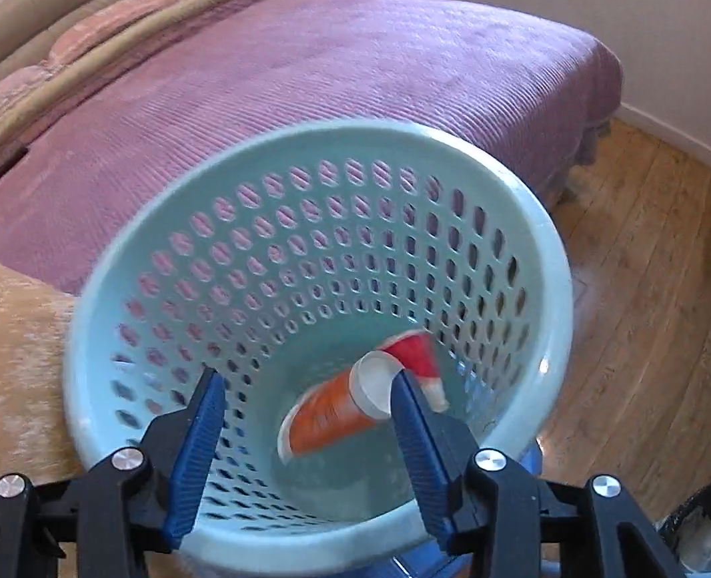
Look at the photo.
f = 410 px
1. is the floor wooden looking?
Yes, brown wood planks.
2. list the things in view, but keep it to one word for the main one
Basket
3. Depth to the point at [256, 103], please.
Somewhere near 27.7 in.
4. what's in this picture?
A robot gripper is over a light blue plastic basket with an orange cup-like item and a red and white item inside, next to a bed with a pinkish-purple cover.
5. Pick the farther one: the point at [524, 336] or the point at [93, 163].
The farther one is the point at [93, 163].
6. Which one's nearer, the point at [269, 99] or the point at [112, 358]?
It's the point at [112, 358].
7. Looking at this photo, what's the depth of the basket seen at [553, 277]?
I'd estimate 6.5 in.
